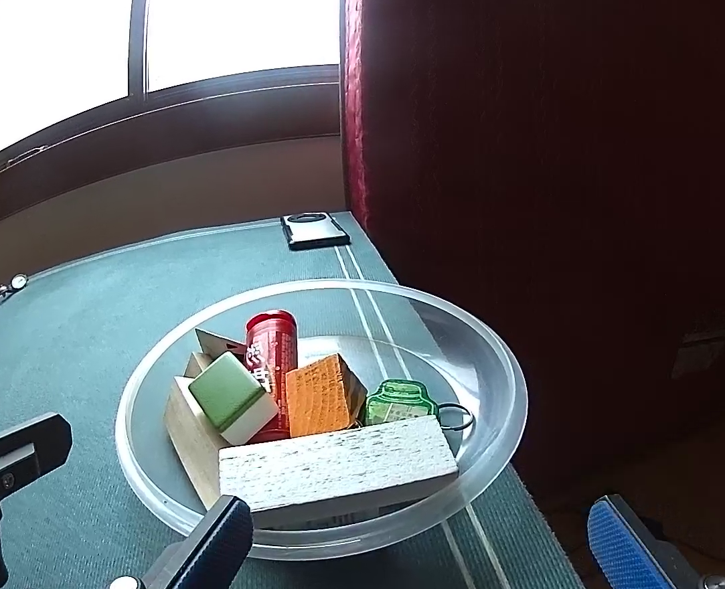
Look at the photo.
Measure the straight-line distance from the surface at 324,209 to the orange block at 320,400. In inches, please. Roughly is fine. Don't use digits. Answer: twenty-seven inches
Measure the straight-line distance from the dark phone at 314,231 to the green tag at 401,403. In inches, please. Roughly is fine. Don't use digits. Answer: fifteen inches
Measure the straight-line distance from the red can at 272,350 to the red curtain at 555,176. In inches, please. Roughly is fine. Don't use digits. Answer: twenty-two inches
Measure the straight-line distance from the white speckled block at 334,470 to the surface at 515,88. In inches, please. Roughly is fine. Don't use digits. Answer: twenty-four inches
Measure the straight-line distance from the surface at 242,444 to the green block at 230,393. In inches, please. Roughly is fine. Don't use digits. Answer: one inch
Measure the straight-line distance from the surface at 712,523 to the surface at 120,256. In inches, please. Roughly is fine. Don't use digits. Answer: fifty-seven inches
Quick one: depth of the red curtain at 555,176? In inches, please. Roughly is fine. Don't use digits. Answer: twenty-four inches
